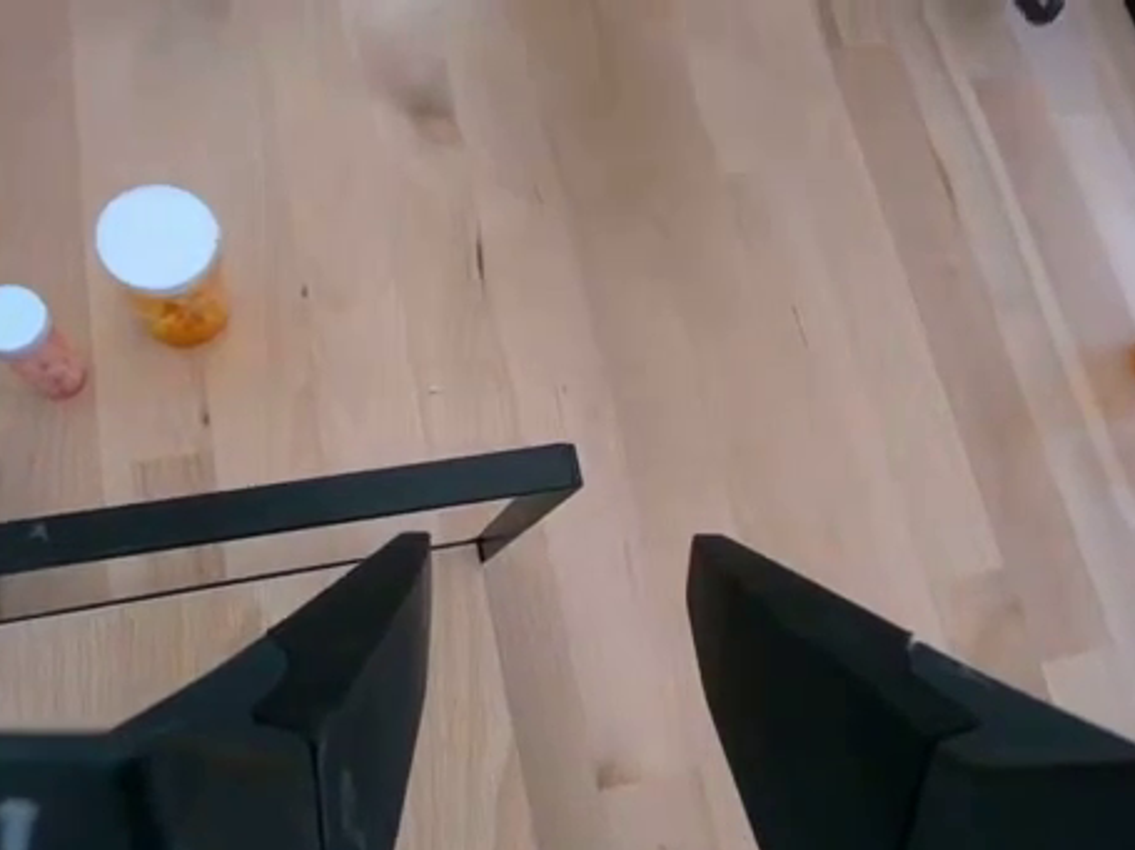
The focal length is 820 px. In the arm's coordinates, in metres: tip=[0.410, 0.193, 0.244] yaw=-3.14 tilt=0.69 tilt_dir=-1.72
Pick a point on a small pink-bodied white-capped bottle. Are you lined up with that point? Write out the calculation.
Small pink-bodied white-capped bottle: pixel (13, 327)
Going straight down, the gripper lands at: (446, 672)
Offset right in the picture ~ -0.165 m
Offset up in the picture ~ 0.119 m
Picture right, in the arm's axes = (cos(yaw), sin(yaw)) = (cos(-3.14), sin(-3.14)) = (-1.000, -0.002)
Picture up, in the arm's axes = (-sin(yaw), cos(yaw)) = (0.002, -1.000)
Move = offset right * picture right + offset up * picture up = -0.165 * (-1.000, -0.002) + 0.119 * (0.002, -1.000) = (0.165, -0.119) m
New position = tip + move = (0.410, 0.193) + (0.165, -0.119) = (0.575, 0.074) m
Length of the move = sqrt(0.165**2 + (-0.119)**2) = 0.203 m
Lined up (within 0.02 m)? 0.203 >= 0.02, so no
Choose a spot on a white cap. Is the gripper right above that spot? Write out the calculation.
White cap: pixel (155, 220)
Going straight down, the gripper lands at: (446, 672)
Offset right in the picture ~ -0.119 m
Offset up in the picture ~ 0.166 m
Picture right, in the arm's axes = (cos(yaw), sin(yaw)) = (cos(-3.14), sin(-3.14)) = (-1.000, -0.002)
Picture up, in the arm's axes = (-sin(yaw), cos(yaw)) = (0.002, -1.000)
Move = offset right * picture right + offset up * picture up = -0.119 * (-1.000, -0.002) + 0.166 * (0.002, -1.000) = (0.119, -0.166) m
New position = tip + move = (0.410, 0.193) + (0.119, -0.166) = (0.529, 0.027) m
Length of the move = sqrt(0.119**2 + (-0.166)**2) = 0.204 m
Lined up (within 0.02 m)? 0.204 >= 0.02, so no
